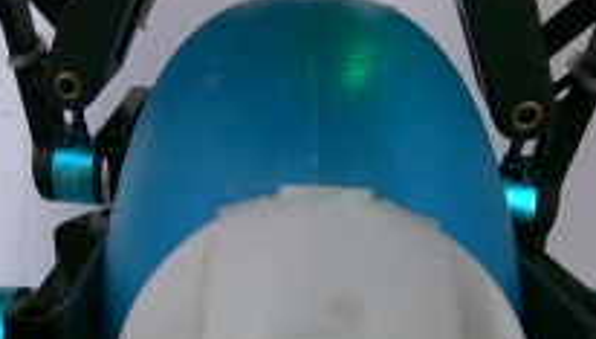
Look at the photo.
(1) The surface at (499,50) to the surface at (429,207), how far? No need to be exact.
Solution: 4 centimetres
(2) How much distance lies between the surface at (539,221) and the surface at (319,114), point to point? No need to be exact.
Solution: 7 centimetres
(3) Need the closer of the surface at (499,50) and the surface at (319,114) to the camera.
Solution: the surface at (319,114)
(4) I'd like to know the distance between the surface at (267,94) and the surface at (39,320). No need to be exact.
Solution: 4 centimetres
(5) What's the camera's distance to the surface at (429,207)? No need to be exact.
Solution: 7 centimetres
